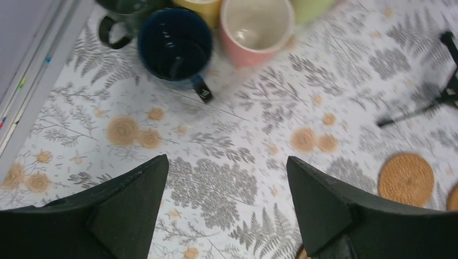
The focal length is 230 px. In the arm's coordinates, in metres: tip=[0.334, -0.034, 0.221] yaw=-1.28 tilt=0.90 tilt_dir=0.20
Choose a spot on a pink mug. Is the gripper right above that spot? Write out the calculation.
Pink mug: at (256, 27)
Going straight down, the gripper lands at: (213, 147)
Offset right in the picture ~ 0.062 m
Offset up in the picture ~ 0.180 m
Picture right, in the arm's axes = (cos(yaw), sin(yaw)) = (cos(-1.28), sin(-1.28)) = (0.287, -0.958)
Picture up, in the arm's axes = (-sin(yaw), cos(yaw)) = (0.958, 0.287)
Move = offset right * picture right + offset up * picture up = 0.062 * (0.287, -0.958) + 0.180 * (0.958, 0.287) = (0.190, -0.008) m
New position = tip + move = (0.334, -0.034) + (0.190, -0.008) = (0.524, -0.042) m
Distance to move = sqrt(0.190**2 + (-0.008)**2) = 0.190 m
Lined up (within 0.02 m)? 0.190 >= 0.02, so no
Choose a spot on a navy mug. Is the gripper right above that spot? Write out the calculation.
Navy mug: at (175, 46)
Going straight down, the gripper lands at: (213, 147)
Offset right in the picture ~ -0.057 m
Offset up in the picture ~ 0.151 m
Picture right, in the arm's axes = (cos(yaw), sin(yaw)) = (cos(-1.28), sin(-1.28)) = (0.287, -0.958)
Picture up, in the arm's axes = (-sin(yaw), cos(yaw)) = (0.958, 0.287)
Move = offset right * picture right + offset up * picture up = -0.057 * (0.287, -0.958) + 0.151 * (0.958, 0.287) = (0.128, 0.098) m
New position = tip + move = (0.334, -0.034) + (0.128, 0.098) = (0.462, 0.064) m
Distance to move = sqrt(0.128**2 + 0.098**2) = 0.161 m
Lined up (within 0.02 m)? 0.161 >= 0.02, so no
